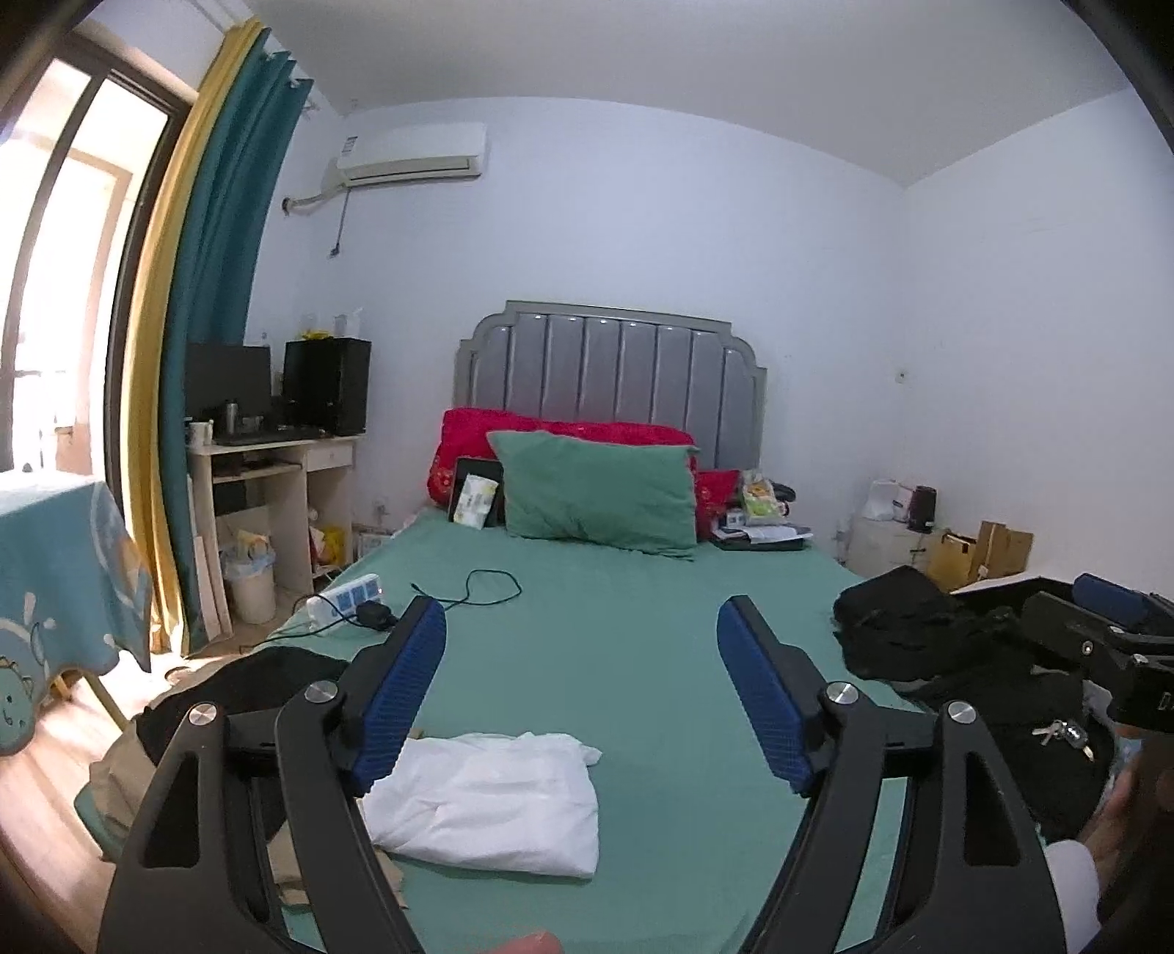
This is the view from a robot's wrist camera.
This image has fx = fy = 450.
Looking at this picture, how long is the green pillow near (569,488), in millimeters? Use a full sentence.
The estimated length of the green pillow near (569,488) is 619 mm.
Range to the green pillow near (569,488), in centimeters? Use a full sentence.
From the lens, the green pillow near (569,488) is about 142.4 cm away.
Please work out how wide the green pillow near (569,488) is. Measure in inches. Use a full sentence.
The estimated width of the green pillow near (569,488) is 12.4 in.
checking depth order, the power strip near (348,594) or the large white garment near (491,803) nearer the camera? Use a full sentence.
Comparing the power strip near (348,594) and the large white garment near (491,803), the smaller distance from the camera belongs to the large white garment.
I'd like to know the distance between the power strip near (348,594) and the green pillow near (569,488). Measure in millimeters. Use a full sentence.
distance from the power strip near (348,594) to the green pillow near (569,488) is roughly 796 mm
